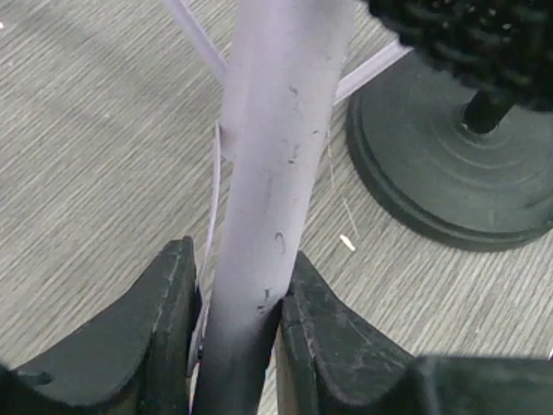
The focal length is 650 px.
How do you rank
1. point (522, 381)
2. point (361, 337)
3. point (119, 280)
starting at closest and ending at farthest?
1. point (522, 381)
2. point (361, 337)
3. point (119, 280)

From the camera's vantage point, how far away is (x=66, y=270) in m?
0.26

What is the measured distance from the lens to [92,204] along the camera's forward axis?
0.27 m

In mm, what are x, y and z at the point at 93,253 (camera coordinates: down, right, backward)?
(19, -75, -263)

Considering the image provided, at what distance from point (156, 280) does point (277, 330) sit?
24mm

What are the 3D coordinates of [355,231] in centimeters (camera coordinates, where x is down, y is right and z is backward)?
(1.0, 3.4, -28.8)

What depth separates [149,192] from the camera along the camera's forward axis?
27.9 cm

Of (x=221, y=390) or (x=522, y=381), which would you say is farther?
(x=221, y=390)

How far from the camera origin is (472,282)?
0.944ft

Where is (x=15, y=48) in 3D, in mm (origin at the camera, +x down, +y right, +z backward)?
(-75, -124, -298)

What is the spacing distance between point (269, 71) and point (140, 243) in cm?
18.7

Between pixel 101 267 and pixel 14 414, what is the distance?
22.7 centimetres

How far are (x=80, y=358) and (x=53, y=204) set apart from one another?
20.0cm

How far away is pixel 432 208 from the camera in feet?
0.93

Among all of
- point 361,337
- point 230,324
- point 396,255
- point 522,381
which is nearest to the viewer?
point 522,381

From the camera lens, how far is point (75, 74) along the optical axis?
0.979 ft

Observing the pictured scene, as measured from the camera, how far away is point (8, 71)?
11.53 inches

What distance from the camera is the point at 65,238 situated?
0.26 meters

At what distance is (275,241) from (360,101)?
0.21 meters

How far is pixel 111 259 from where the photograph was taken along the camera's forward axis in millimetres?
263

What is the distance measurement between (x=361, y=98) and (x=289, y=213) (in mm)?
211

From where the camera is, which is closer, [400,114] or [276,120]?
[276,120]

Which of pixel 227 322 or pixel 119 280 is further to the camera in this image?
pixel 119 280
